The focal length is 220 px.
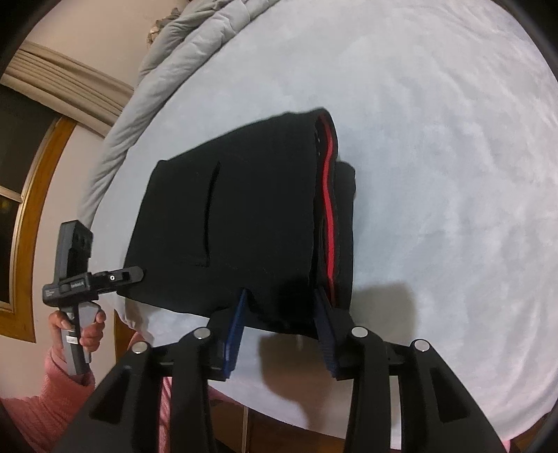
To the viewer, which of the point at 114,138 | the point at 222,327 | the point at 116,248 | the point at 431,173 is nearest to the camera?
the point at 222,327

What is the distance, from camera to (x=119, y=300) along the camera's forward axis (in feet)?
1.230

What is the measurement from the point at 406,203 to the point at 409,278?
0.060 m

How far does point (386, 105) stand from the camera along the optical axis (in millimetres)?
179

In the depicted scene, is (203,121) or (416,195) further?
(203,121)

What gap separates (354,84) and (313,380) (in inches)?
13.03

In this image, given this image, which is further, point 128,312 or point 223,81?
point 223,81

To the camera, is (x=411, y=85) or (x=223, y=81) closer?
(x=411, y=85)

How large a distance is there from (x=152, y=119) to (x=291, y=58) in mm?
540

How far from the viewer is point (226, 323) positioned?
0.084 meters

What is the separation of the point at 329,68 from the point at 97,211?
0.847 m

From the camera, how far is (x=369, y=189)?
0.554 feet

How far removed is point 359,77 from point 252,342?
338 millimetres

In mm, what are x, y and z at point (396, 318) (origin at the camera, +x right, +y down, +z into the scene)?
(88, 61, 134)

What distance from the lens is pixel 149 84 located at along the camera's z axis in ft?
1.574

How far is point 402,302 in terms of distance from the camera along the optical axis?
0.134 metres

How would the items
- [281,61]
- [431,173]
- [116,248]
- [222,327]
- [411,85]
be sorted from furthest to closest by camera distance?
[116,248] → [281,61] → [411,85] → [431,173] → [222,327]

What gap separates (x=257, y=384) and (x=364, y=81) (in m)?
0.370

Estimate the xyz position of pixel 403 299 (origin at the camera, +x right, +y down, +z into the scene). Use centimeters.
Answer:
(9.3, 4.6, 13.4)

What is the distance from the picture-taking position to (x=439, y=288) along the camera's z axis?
121 millimetres

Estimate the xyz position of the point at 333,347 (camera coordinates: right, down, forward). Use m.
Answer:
(0.020, 0.041, 0.070)

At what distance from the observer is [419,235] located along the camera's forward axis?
0.138m

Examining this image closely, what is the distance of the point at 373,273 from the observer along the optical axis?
0.152 metres
